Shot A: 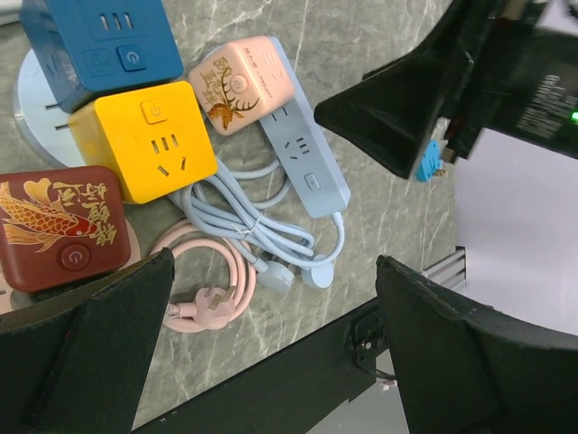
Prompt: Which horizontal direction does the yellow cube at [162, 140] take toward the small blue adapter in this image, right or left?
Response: Right

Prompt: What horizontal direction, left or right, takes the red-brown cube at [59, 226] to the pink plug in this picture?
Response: Right

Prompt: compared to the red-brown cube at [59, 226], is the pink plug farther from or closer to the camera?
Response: Farther

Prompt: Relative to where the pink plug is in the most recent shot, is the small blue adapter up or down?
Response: Down

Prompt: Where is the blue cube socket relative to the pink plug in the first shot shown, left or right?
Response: Left

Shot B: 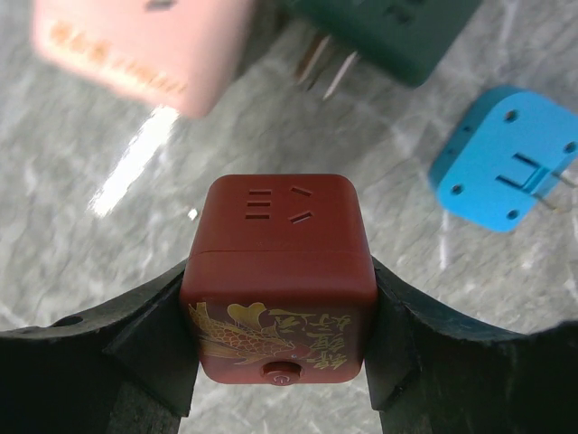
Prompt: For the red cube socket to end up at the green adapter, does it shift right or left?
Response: Right

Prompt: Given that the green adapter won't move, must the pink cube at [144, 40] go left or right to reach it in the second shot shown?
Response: Right

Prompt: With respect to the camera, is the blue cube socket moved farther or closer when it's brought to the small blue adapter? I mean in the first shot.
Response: Farther

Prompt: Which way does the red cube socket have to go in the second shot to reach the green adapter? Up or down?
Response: Up

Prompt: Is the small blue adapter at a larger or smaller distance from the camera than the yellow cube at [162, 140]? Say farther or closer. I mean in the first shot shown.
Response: Farther

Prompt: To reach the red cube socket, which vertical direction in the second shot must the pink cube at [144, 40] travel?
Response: Down

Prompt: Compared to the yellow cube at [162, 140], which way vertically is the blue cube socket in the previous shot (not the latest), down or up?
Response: Up

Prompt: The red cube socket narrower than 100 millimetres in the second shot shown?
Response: Yes

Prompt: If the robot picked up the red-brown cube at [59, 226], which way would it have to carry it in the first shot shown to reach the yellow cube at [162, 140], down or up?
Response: Up

